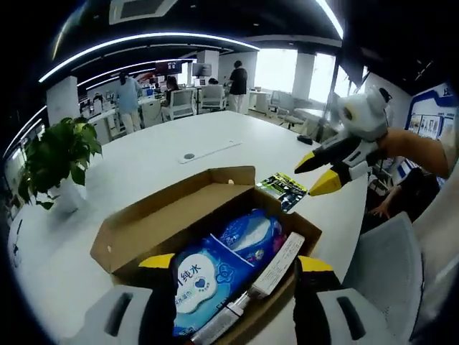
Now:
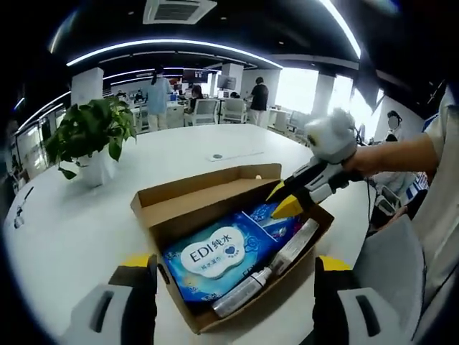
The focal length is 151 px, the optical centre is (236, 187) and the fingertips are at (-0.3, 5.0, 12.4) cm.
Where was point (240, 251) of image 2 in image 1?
[210, 284]
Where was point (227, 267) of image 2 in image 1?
[200, 302]
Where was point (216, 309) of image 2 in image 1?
[194, 341]
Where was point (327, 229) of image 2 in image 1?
[314, 245]
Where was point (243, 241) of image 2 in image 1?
[214, 270]
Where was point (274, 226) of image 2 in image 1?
[248, 249]
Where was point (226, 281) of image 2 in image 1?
[200, 315]
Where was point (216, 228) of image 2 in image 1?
[184, 257]
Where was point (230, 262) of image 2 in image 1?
[202, 296]
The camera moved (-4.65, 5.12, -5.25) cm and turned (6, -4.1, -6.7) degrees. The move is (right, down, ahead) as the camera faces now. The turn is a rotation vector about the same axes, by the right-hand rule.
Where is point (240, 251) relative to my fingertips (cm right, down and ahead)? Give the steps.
In image 1: (210, 284)
Lens distortion: too large to triangulate
Depth by eye ≈ 22.4 cm
Right of the camera ≈ 0.6 cm
Down from the camera ≈ 10.0 cm
Offset = (right, down, depth) − fingertips = (0.6, 10.0, 22.4) − (-0.3, 5.0, 12.4) = (0.9, 5.0, 10.0) cm
Would closing now pinch that exact spot? no
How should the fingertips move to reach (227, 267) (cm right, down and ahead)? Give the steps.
In image 1: (200, 302)
Lens distortion: too large to triangulate
Depth by eye ≈ 20.0 cm
Right of the camera ≈ -1.3 cm
Down from the camera ≈ 11.7 cm
Offset = (right, down, depth) − fingertips = (-1.3, 11.7, 20.0) − (-0.3, 5.0, 12.4) = (-1.0, 6.7, 7.6) cm
Would closing now pinch that exact spot? no
